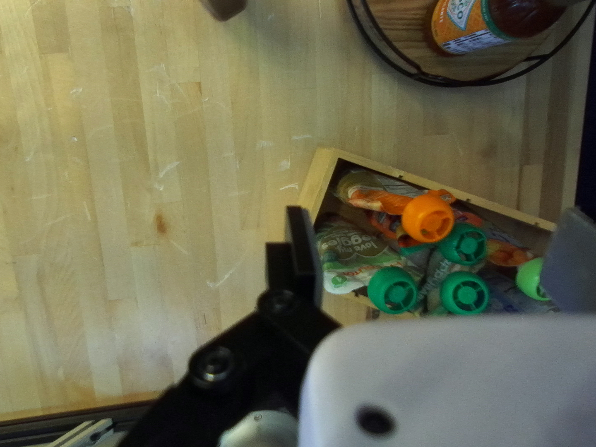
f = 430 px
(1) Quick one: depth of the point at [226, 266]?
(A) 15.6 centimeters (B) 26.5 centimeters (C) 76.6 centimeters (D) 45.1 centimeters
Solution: (D)
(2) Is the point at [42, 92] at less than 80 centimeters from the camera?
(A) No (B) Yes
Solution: (B)
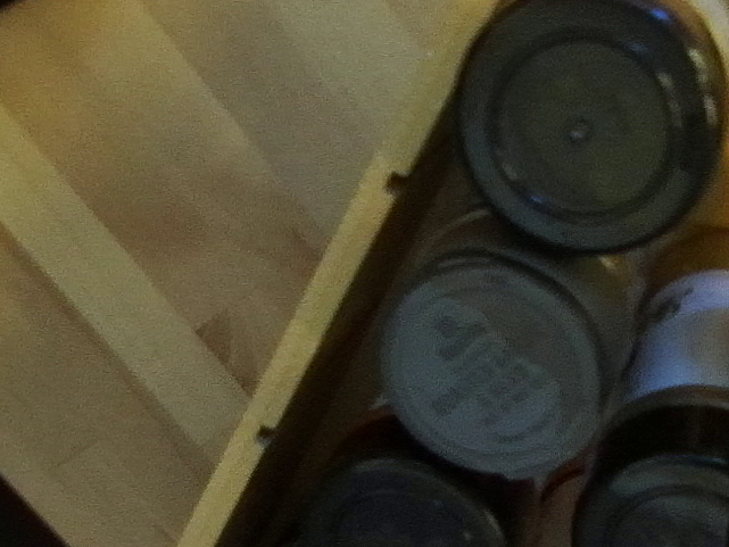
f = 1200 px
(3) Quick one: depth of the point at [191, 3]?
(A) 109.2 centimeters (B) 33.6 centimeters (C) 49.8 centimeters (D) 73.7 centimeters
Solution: (B)
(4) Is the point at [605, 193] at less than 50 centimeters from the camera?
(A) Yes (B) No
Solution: (A)
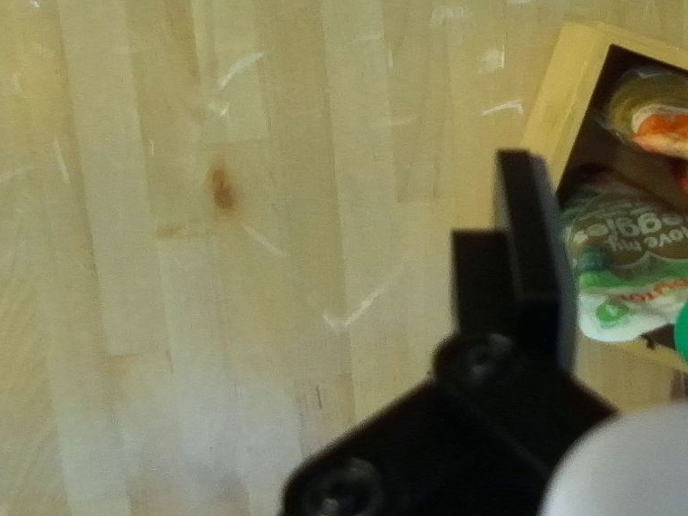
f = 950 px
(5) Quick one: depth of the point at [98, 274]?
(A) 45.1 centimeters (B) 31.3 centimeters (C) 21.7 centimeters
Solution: (A)
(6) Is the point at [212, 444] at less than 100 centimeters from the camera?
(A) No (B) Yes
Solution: (B)
